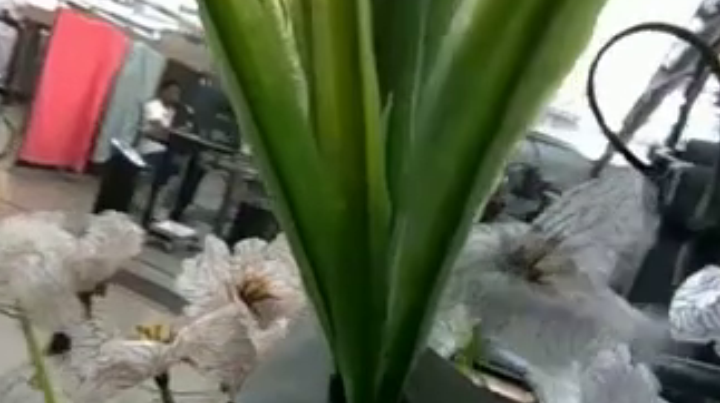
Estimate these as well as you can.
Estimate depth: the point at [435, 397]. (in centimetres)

roughly 7.7 centimetres

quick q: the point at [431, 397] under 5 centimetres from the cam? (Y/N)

N

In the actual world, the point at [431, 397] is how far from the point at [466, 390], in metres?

roughly 0.005 metres

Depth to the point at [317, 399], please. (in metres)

roughly 0.075 metres

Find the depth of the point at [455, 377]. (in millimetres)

roughly 83 millimetres

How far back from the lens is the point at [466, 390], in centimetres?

roughly 7.9 centimetres

